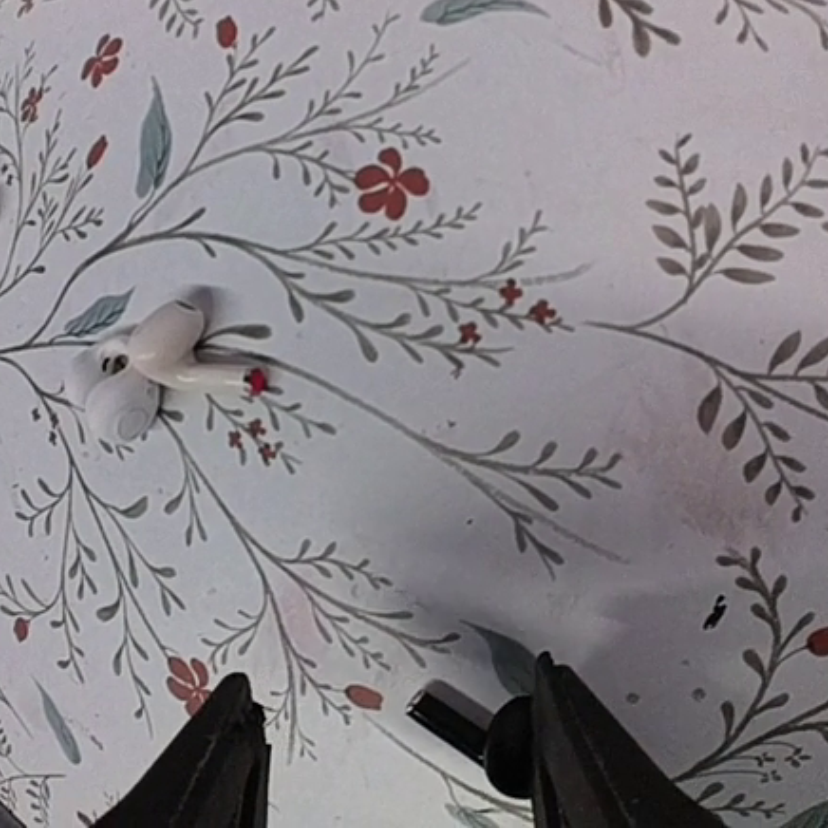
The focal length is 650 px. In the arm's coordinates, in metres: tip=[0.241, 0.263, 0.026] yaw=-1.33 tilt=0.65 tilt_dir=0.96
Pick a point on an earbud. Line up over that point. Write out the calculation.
Earbud: at (164, 342)
Where the gripper would land: (445, 655)
Offset right in the image ≈ -0.055 m
Offset up in the image ≈ 0.060 m
Image right, in the arm's axes = (cos(yaw), sin(yaw)) = (cos(-1.33), sin(-1.33)) = (0.238, -0.971)
Image up, in the arm's axes = (-sin(yaw), cos(yaw)) = (0.971, 0.238)
Move = offset right * image right + offset up * image up = -0.055 * (0.238, -0.971) + 0.060 * (0.971, 0.238) = (0.045, 0.068) m
New position = tip + move = (0.241, 0.263) + (0.045, 0.068) = (0.286, 0.331) m
Distance to move = sqrt(0.045^2 + 0.068^2) = 0.082 m
Lined up before moving (within 0.02 m)? 0.082 >= 0.02, so no
